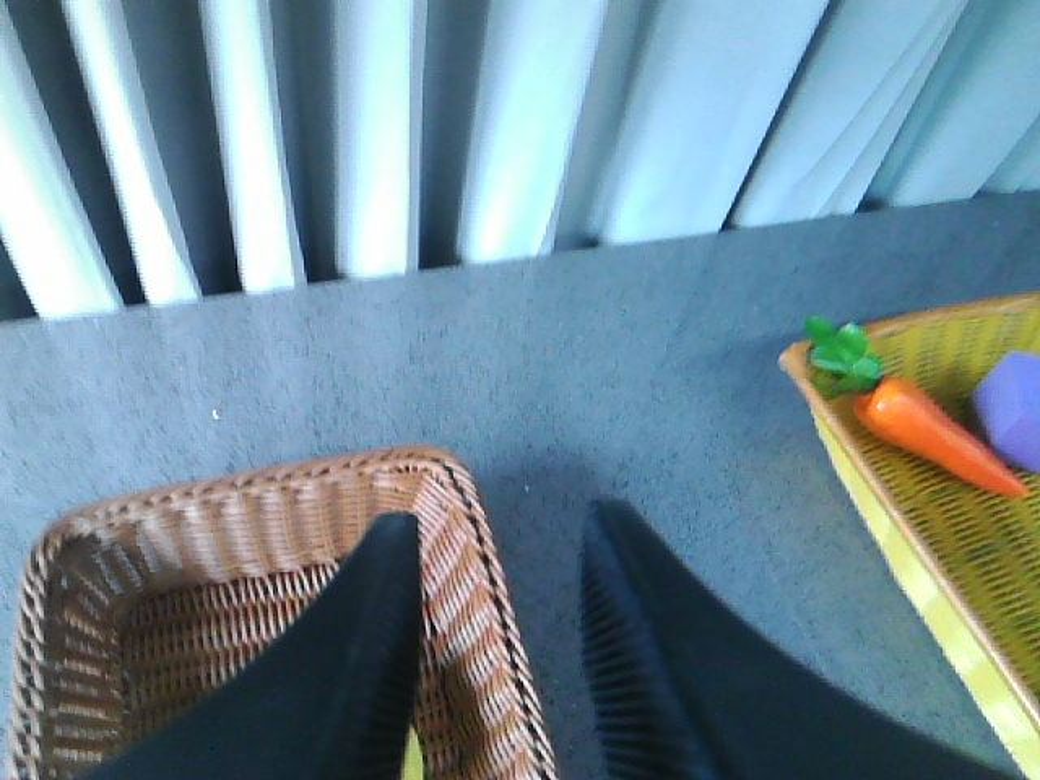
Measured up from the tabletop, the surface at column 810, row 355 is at 2.2 in.
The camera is 19.1 in above the tabletop.
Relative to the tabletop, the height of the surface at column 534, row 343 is 0.0 in.
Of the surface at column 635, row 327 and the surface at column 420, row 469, the surface at column 635, row 327 is lower.
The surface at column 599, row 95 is 5.8 in above the tabletop.
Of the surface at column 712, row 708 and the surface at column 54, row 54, the surface at column 712, row 708 is higher.
